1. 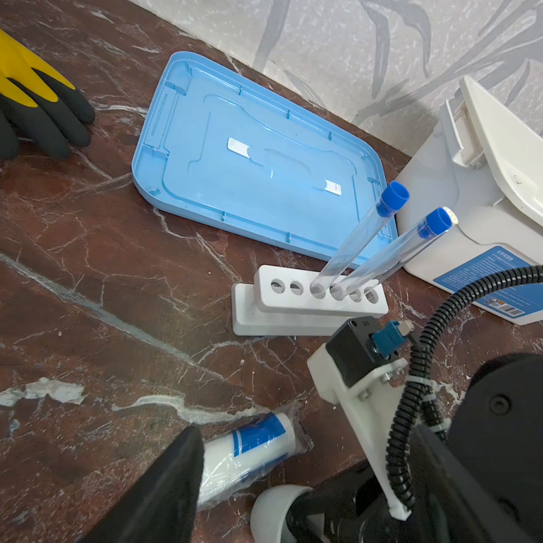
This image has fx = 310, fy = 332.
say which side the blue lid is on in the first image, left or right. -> right
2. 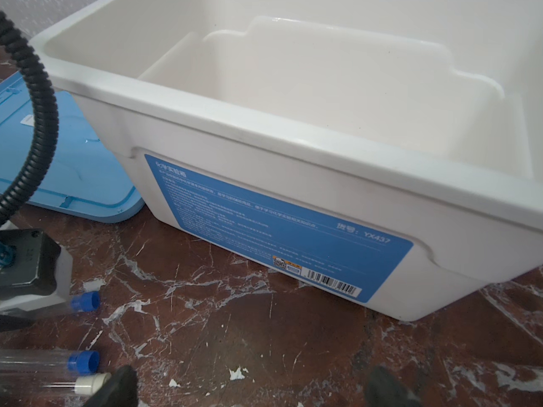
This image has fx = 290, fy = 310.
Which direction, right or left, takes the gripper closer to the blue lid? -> left
